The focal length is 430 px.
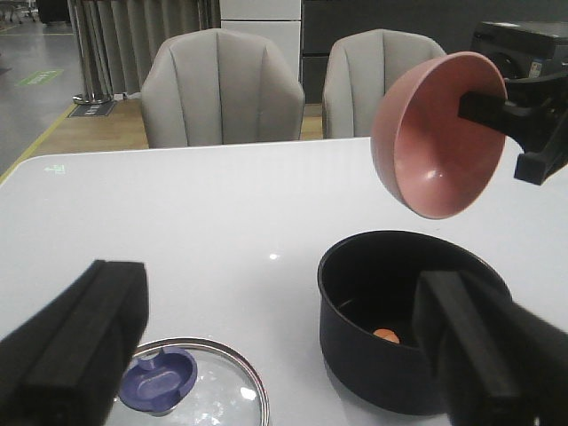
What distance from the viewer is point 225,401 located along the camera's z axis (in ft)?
1.267

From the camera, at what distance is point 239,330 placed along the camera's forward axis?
46.0 centimetres

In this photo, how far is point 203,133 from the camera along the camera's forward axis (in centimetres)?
136.5

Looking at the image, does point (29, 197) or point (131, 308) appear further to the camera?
point (29, 197)

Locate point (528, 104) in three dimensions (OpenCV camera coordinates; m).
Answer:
(0.189, -0.069, 0.340)

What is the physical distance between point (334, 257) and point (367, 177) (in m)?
0.383

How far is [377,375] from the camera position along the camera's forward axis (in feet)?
1.166

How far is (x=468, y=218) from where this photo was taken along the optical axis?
2.209 ft

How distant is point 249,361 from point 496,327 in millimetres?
373

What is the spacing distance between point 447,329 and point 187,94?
1306mm

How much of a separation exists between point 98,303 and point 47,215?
0.655 m

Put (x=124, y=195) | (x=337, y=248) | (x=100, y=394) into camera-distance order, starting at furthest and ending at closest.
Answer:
(x=124, y=195) > (x=337, y=248) > (x=100, y=394)

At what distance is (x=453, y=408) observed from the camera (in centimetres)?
8.8

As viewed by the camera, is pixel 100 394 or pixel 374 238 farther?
pixel 374 238

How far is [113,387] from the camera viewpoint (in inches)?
3.58

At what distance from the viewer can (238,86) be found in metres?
1.354

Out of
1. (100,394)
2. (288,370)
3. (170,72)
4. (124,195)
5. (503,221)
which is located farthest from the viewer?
(170,72)

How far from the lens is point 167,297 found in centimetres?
50.5

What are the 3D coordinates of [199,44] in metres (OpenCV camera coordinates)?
(-0.258, -0.447, 1.317)

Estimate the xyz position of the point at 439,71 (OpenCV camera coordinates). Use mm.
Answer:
(121, -95, 341)

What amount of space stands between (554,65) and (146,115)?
5.551ft

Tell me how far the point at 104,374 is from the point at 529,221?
2.338ft

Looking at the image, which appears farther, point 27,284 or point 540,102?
point 27,284
